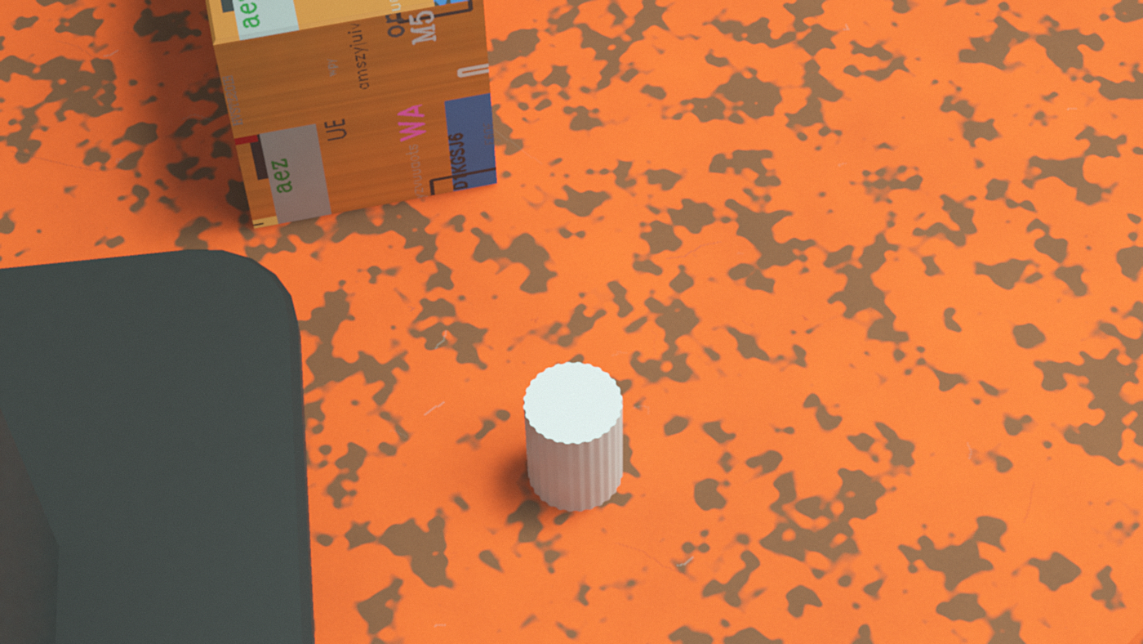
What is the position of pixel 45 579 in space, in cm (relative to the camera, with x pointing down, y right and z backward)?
(5.5, -11.2, -44.6)

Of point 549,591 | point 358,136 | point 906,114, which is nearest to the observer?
point 549,591

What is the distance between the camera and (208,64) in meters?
0.56

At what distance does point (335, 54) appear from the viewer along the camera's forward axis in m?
0.49

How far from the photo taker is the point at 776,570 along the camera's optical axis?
1.535 ft

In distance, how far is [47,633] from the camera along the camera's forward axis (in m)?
0.44

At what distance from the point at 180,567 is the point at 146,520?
1.5 cm

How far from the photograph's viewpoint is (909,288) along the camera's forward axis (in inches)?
20.25

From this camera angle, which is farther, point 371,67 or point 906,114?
point 906,114

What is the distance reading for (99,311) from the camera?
0.50 metres

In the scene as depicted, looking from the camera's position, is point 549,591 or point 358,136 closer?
point 549,591

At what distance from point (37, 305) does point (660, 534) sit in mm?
160

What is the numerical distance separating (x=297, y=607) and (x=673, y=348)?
0.370 feet

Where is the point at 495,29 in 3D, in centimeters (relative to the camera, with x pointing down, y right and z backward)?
(-7.9, -2.0, -57.0)

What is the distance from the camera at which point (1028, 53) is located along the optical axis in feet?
1.84

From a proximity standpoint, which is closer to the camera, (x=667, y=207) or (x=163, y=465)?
(x=163, y=465)

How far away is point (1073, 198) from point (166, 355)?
0.748ft

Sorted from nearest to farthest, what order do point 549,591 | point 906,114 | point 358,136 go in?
point 549,591 → point 358,136 → point 906,114

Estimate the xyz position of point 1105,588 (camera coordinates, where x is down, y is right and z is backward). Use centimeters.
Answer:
(5.9, 11.8, -46.4)

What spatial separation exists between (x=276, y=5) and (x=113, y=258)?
78 millimetres

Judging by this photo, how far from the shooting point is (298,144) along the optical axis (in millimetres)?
508

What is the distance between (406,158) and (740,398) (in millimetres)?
103

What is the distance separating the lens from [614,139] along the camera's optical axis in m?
0.55
